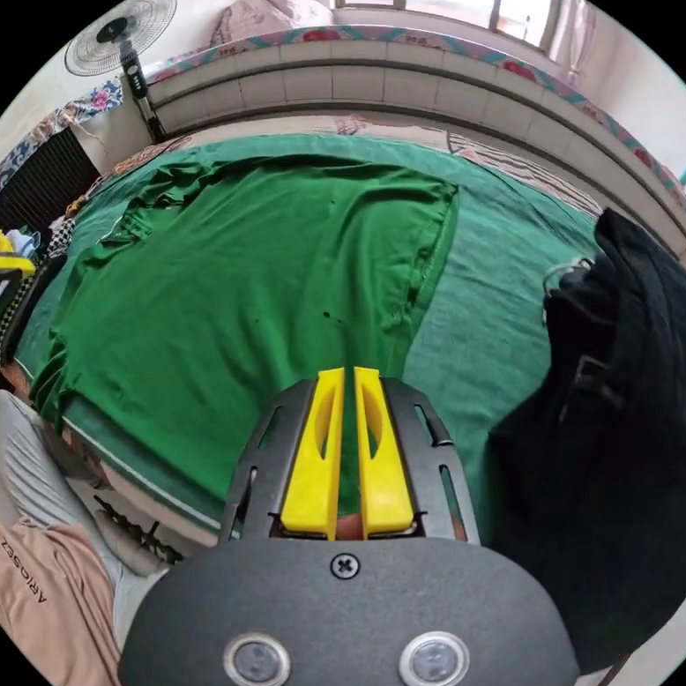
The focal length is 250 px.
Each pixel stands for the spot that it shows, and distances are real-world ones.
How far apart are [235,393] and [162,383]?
152 millimetres

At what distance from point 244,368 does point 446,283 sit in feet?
1.168

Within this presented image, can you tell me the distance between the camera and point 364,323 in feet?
1.202

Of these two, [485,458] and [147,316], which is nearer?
[485,458]

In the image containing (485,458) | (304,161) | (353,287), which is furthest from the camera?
(304,161)

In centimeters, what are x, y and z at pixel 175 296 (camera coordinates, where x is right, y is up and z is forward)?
(-32.7, 9.9, 42.7)

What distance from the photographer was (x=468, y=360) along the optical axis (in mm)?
345

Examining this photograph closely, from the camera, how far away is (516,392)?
320 millimetres

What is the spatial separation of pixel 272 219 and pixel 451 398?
1.586 feet

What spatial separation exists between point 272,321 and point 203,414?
0.179 metres

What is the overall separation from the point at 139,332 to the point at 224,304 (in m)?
0.208

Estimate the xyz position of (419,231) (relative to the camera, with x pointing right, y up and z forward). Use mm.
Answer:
(143, 218, 446)

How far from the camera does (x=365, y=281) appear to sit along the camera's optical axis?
1.305ft

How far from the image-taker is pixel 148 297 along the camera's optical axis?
439 millimetres

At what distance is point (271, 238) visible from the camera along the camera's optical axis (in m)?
0.462

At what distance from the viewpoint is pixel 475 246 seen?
44.1 centimetres

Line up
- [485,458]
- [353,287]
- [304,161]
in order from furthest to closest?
[304,161] → [353,287] → [485,458]

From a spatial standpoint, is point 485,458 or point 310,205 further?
point 310,205

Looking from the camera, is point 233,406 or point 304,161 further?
point 304,161

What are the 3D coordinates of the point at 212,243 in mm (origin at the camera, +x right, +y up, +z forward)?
(-275, 217, 475)

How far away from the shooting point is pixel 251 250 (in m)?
0.453

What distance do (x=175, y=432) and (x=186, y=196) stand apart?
637mm

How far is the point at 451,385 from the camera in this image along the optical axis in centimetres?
33.0
